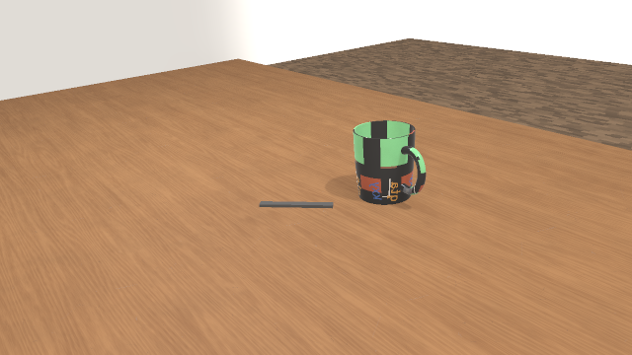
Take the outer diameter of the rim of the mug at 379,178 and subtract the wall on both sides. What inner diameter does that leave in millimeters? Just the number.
72
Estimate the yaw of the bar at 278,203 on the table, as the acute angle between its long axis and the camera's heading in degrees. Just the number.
80
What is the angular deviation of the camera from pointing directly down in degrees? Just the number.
68
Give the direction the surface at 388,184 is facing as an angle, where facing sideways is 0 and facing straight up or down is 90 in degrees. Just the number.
4
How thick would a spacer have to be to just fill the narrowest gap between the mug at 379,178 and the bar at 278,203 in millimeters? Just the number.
37
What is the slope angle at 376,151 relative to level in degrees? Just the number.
89
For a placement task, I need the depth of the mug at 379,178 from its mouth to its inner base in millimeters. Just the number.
78
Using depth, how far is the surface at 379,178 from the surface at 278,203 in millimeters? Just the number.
129
